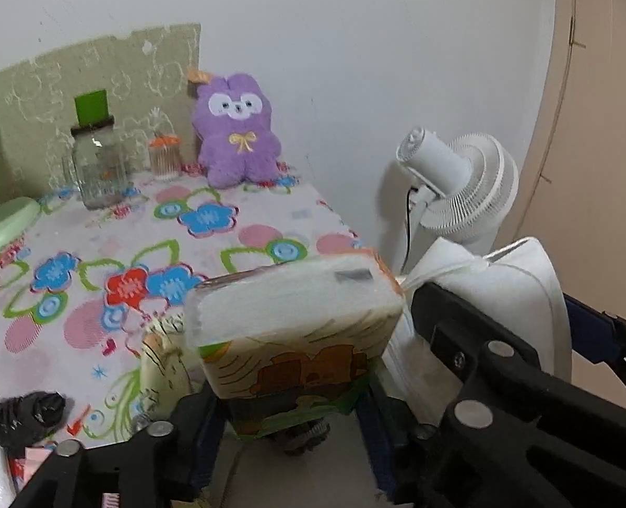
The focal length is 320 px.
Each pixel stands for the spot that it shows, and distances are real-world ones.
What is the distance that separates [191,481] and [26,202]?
61.9cm

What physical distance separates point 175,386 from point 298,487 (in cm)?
10.0

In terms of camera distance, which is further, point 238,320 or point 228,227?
point 228,227

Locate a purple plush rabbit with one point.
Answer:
[237, 130]

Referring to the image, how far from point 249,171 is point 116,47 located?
35.2 centimetres

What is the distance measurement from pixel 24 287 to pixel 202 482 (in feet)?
1.276

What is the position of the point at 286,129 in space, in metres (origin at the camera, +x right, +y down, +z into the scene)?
(-0.051, -0.262, 0.637)

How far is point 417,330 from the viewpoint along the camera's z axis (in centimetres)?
10.7

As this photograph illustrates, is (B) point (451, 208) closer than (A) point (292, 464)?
No

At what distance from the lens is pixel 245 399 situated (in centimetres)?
7.9

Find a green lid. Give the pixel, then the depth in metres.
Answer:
(92, 107), 0.349 metres

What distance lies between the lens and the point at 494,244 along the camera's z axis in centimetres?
113.7

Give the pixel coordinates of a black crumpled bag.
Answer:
(14, 415)

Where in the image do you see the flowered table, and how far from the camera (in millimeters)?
(87,287), 288 millimeters

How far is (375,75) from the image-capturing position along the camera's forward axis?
0.633 meters

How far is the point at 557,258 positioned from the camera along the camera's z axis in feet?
2.857

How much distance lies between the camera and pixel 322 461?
0.176m

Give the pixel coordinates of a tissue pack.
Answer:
(294, 328)

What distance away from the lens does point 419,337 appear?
110 mm

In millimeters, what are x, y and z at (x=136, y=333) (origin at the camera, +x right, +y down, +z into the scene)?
(-160, 69, 253)

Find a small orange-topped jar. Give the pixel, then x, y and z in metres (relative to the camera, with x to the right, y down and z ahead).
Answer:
(164, 157), at (-0.248, -0.170, 0.489)

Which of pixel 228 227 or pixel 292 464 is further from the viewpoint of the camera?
pixel 228 227

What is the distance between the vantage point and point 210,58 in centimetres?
49.0
